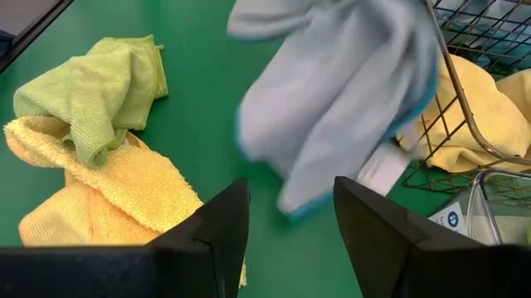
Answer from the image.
In the gripper's forward direction, the gap from the tips to the cloth located at (343, 86) measures 13.2 centimeters.
Depth-wise, along the approach, the green towel located at (98, 91) lies in front of the fingers by 13.1 centimeters.
The yellow towel located at (124, 201) lies ahead of the gripper tips, along the gripper axis, by 9.3 centimeters.
Seen from the hand camera, aiming at the yellow towel located at (124, 201) calls for a shift down.
The alignment correction needed for the green towel located at (98, 91) in the gripper's frame is 15.2 centimeters left and 2.3 centimeters up.
